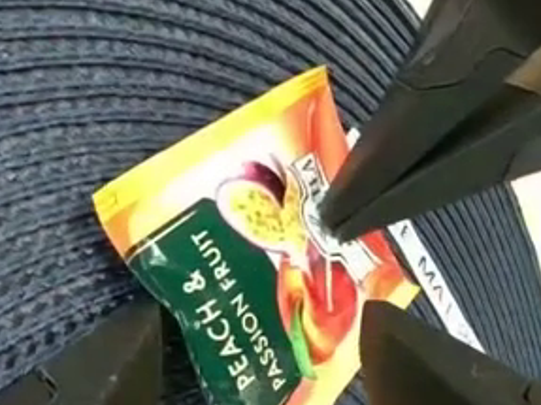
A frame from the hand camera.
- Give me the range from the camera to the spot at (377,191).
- 14.4 centimeters
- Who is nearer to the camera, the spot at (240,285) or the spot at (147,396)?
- the spot at (147,396)
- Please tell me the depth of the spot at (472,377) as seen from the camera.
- 7.7 centimeters
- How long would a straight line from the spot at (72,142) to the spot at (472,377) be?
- 7.3 centimeters
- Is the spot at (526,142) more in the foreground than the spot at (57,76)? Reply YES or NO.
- NO
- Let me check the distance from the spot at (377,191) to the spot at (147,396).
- 7.7 centimeters
